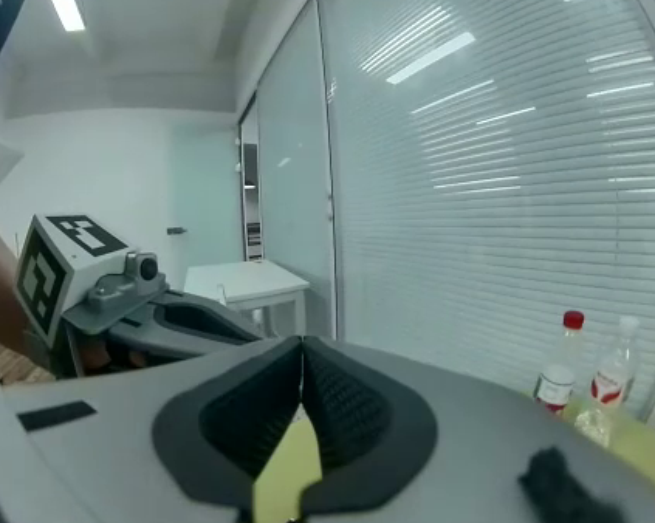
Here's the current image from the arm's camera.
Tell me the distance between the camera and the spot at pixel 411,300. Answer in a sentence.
The spot at pixel 411,300 is at a depth of 769 millimetres.
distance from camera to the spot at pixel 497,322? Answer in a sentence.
The spot at pixel 497,322 sits 532 millimetres from the camera.
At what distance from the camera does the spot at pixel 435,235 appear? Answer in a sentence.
Looking through the camera, the spot at pixel 435,235 is about 654 millimetres away.
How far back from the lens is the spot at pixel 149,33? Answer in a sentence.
The spot at pixel 149,33 has a depth from the camera of 1450 millimetres.
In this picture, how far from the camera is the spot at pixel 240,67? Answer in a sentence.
The distance between the lens and the spot at pixel 240,67 is 2091 millimetres.
